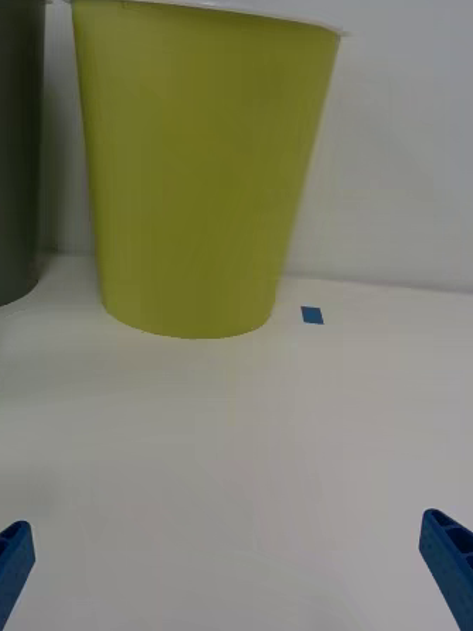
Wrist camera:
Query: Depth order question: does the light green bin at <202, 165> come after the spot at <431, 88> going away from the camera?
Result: no
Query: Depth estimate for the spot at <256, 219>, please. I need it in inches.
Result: around 16.6 inches
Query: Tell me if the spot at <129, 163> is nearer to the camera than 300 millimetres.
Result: no
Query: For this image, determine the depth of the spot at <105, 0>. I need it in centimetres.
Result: around 35.5 centimetres
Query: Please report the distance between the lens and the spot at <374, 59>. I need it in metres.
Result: around 0.532 metres
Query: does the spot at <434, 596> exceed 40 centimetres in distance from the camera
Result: no
